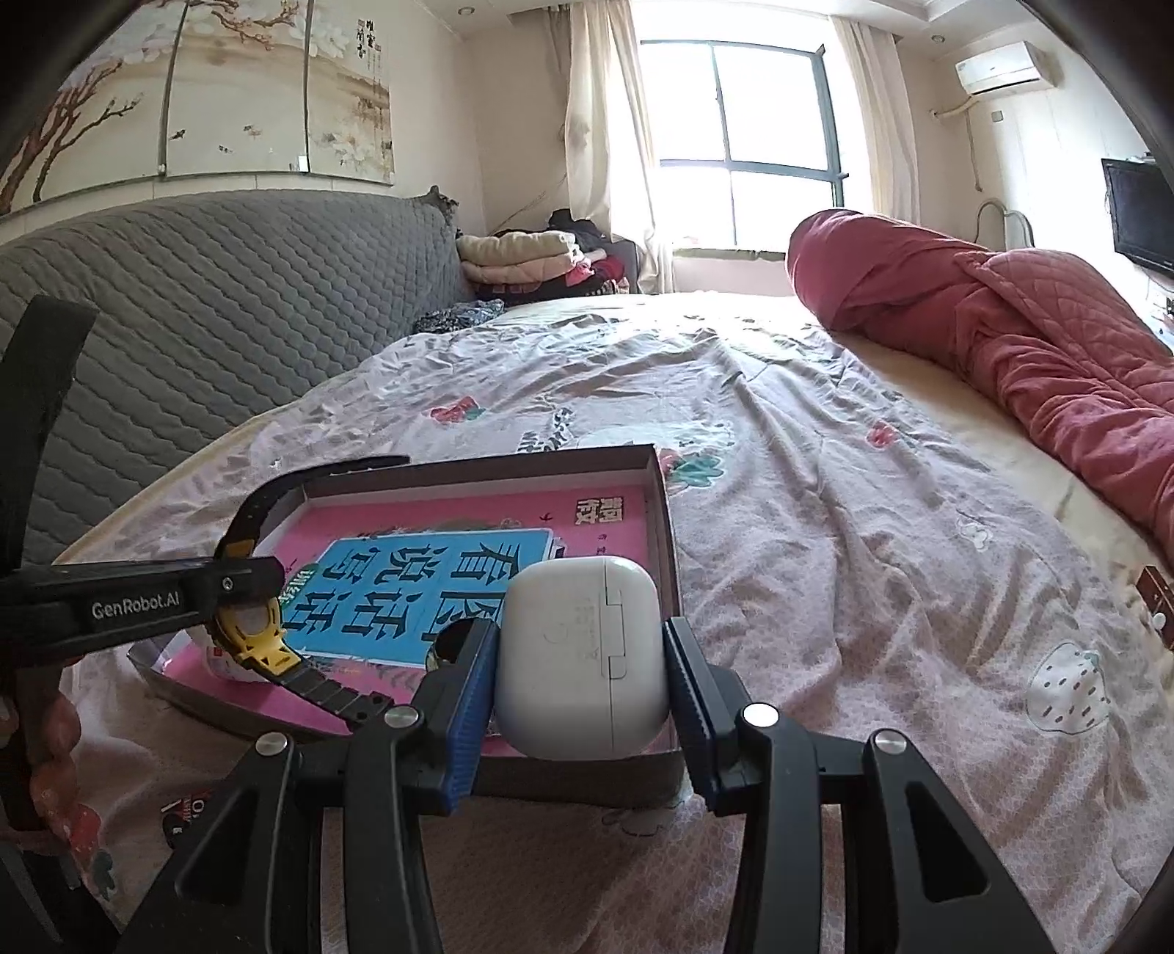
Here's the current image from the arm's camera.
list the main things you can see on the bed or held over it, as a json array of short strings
["white earbud case", "shallow open box", "blue card with chinese writing", "black and yellow strap", "rolled-up pink quilt", "stack of folded bedding"]
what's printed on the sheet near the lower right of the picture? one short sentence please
there's a pale strawberry with dark little seeds printed on it.
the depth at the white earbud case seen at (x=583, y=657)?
around 10.3 centimetres
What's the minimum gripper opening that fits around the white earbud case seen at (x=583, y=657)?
around 4.0 centimetres
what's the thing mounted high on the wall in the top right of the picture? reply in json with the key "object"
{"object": "air conditioner"}
